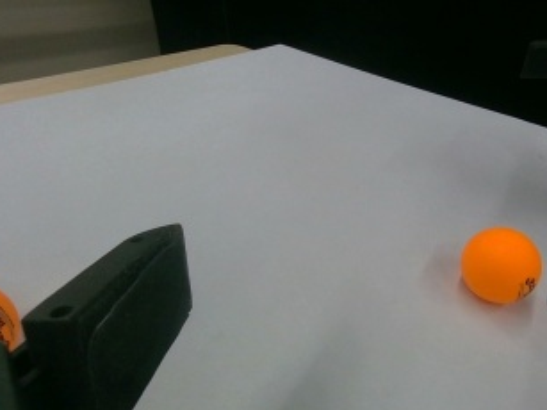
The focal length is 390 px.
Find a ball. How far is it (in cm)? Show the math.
Location: (501, 257)
Opposite edges: (501, 227), (501, 303)
Size in pixels = 303 − 227 = 76 px
Physical size ≈ 3.9 cm
Depth = focal length × physical size / size in pixels = 390 × 3.9 / 76 = 20.0 cm
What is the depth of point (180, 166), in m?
0.28
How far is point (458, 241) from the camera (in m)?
0.25
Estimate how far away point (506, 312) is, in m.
0.21
